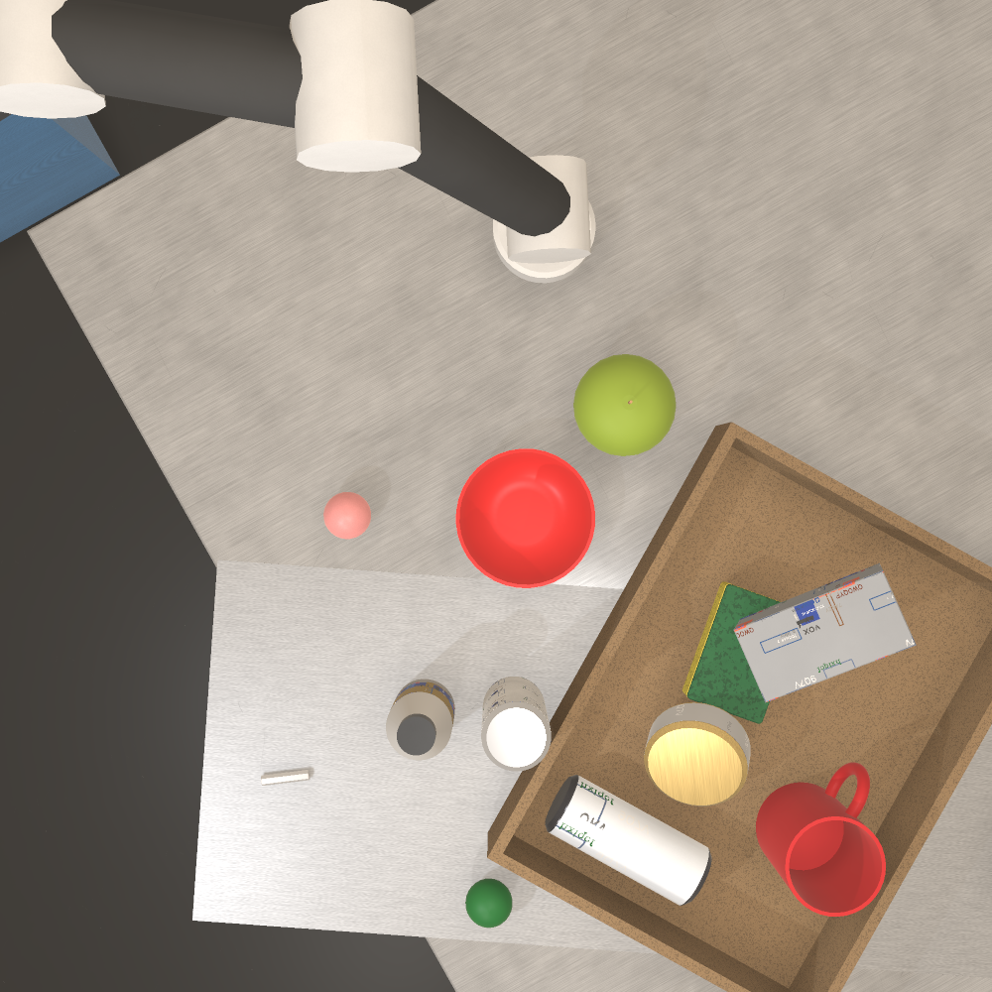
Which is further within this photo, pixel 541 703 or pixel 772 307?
pixel 772 307

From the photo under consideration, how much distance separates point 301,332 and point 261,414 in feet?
0.254

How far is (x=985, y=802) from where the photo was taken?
1097 mm

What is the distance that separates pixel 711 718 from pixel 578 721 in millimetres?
120

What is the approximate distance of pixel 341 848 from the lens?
1.097m

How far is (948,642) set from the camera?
3.584ft

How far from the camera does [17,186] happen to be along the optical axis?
1.663 meters

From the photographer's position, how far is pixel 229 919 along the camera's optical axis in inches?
43.23

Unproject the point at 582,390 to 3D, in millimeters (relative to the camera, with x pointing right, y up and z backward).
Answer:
(70, 86, -1036)

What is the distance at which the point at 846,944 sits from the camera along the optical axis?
1.035 m

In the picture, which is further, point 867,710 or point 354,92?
point 867,710

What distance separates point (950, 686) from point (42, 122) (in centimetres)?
119.5

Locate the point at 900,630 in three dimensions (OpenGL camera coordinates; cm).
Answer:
(30.2, -10.1, -95.5)

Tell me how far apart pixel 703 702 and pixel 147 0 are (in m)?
1.332

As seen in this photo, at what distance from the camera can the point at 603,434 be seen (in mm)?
1028

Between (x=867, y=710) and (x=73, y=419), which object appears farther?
(x=73, y=419)

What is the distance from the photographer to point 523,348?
43.02 inches
